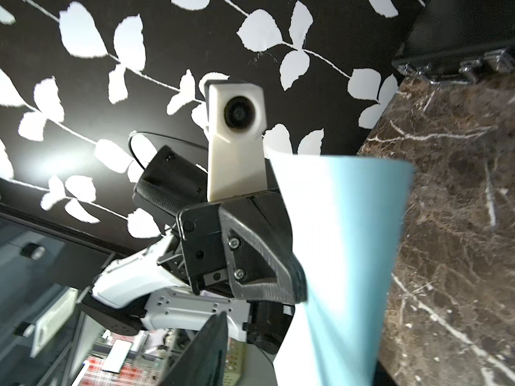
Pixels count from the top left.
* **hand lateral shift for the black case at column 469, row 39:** Right by 27.5 centimetres
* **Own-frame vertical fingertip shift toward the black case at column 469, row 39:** Up
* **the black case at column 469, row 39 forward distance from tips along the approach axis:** 31.1 centimetres
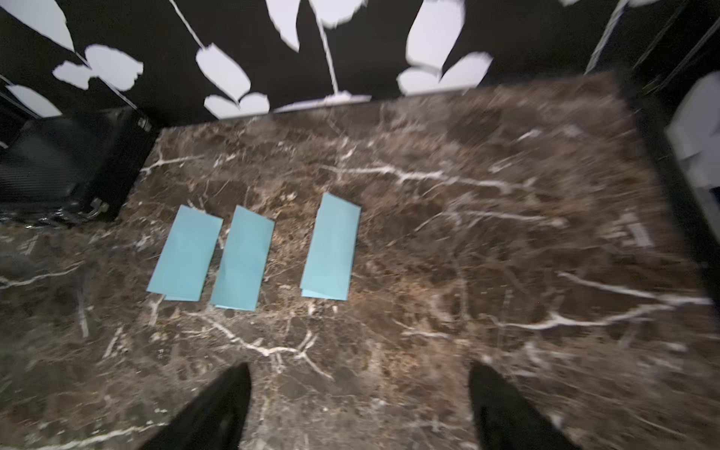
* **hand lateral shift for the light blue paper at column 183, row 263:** Left by 23.9 centimetres
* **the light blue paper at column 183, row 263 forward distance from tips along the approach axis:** 22.6 centimetres
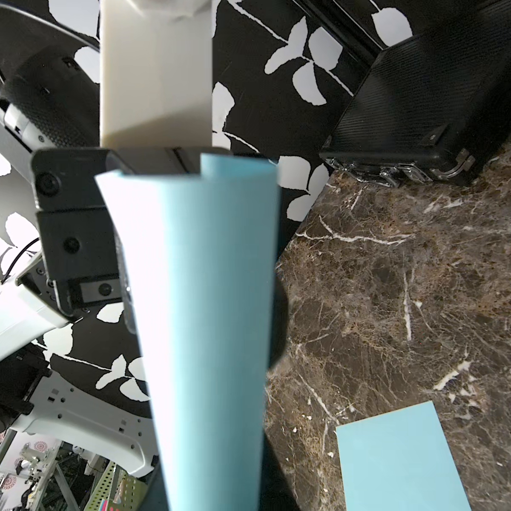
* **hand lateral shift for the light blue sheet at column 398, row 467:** Right by 17.8 centimetres
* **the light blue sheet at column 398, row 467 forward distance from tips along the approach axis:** 10.5 centimetres
